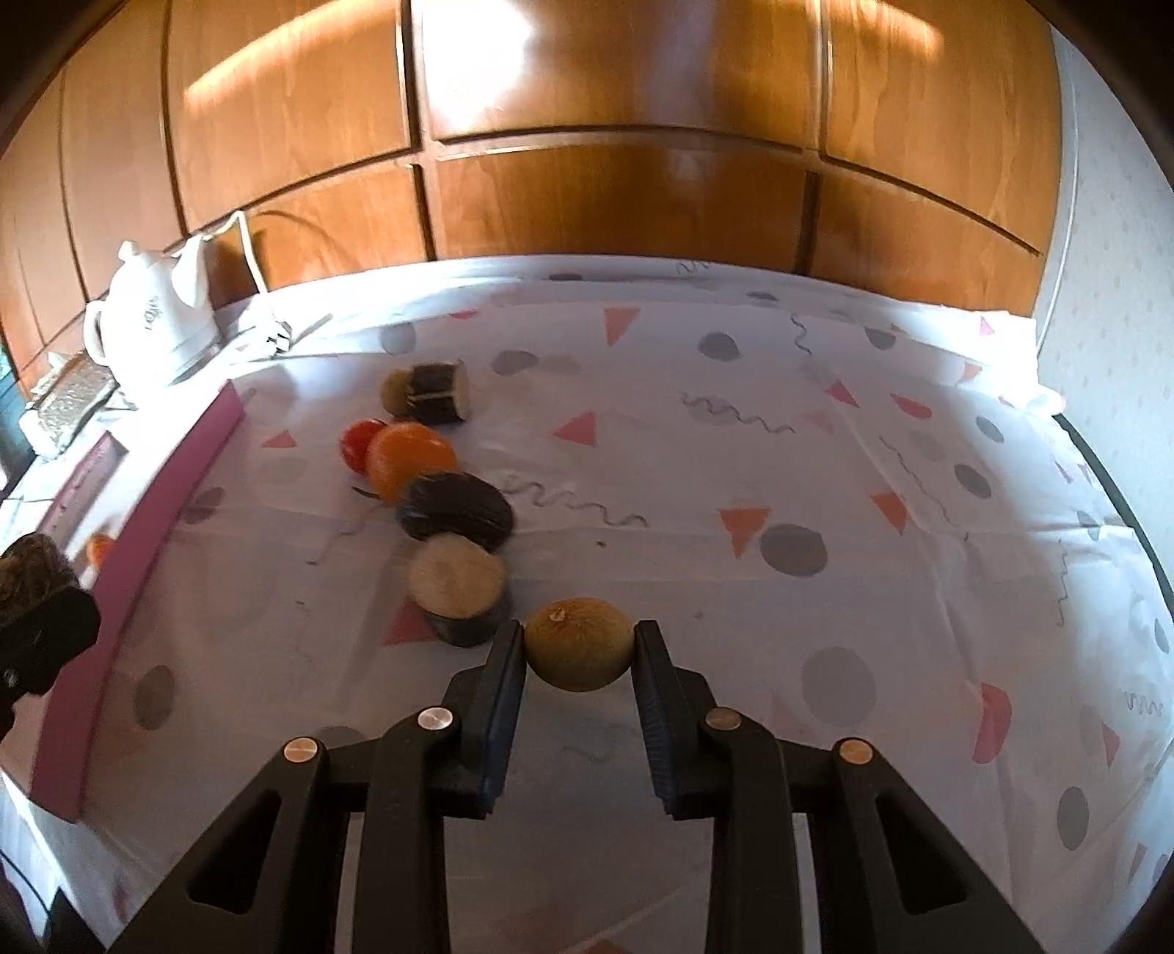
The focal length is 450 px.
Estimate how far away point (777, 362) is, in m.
0.282
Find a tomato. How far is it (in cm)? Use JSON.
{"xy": [356, 445], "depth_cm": 20.3}
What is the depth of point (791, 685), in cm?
13.2
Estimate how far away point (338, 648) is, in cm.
14.3
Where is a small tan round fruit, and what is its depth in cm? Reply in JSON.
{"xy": [580, 644], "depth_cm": 10.7}
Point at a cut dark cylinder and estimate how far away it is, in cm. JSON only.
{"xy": [437, 390], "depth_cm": 22.1}
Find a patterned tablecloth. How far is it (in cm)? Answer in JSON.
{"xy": [734, 441], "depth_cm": 22.6}
